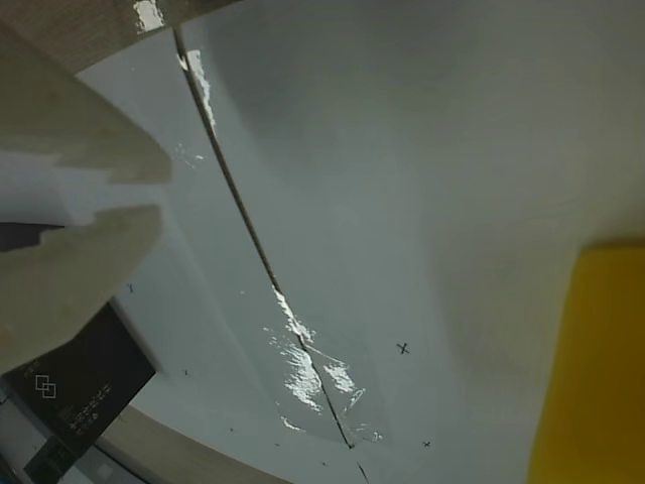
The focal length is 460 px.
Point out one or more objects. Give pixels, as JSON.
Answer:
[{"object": "cube", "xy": [593, 373]}]

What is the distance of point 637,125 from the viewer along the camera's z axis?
101mm
